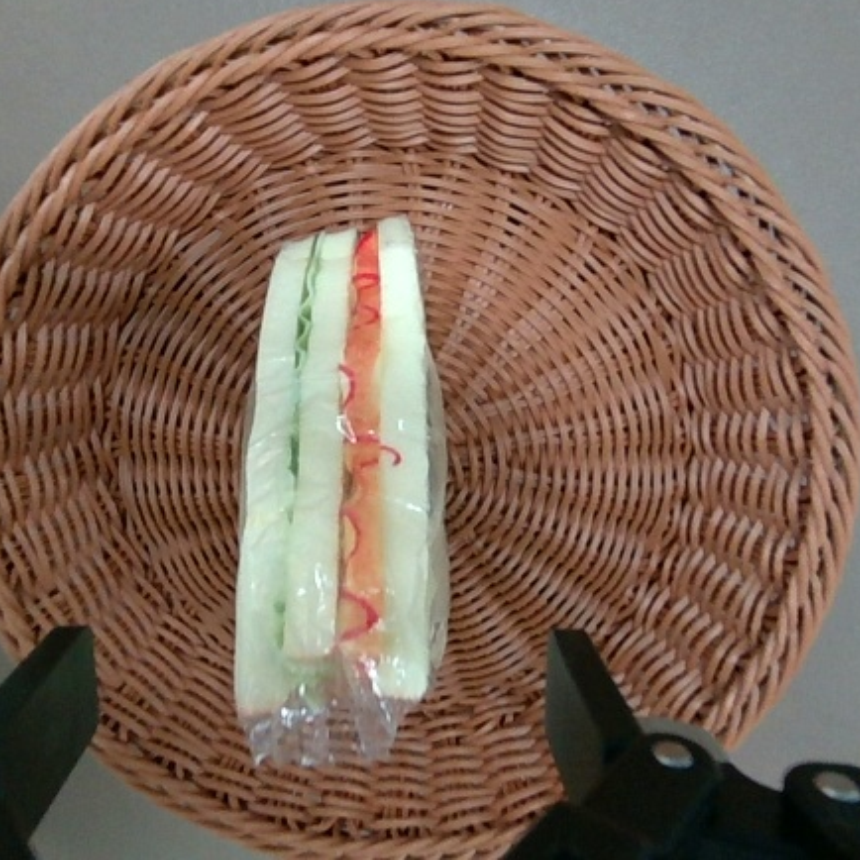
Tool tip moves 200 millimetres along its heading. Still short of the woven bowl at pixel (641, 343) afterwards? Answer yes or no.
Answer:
no
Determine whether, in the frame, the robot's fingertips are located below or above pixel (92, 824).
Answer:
In the frame, the robot's fingertips are above pixel (92, 824).
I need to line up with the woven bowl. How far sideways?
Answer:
About 104 millimetres to the right, I think.
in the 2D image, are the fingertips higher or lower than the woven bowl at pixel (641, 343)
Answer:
In the 2D image, the fingertips appear lower than the woven bowl at pixel (641, 343).
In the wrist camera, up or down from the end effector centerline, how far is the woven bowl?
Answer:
52 millimetres up.
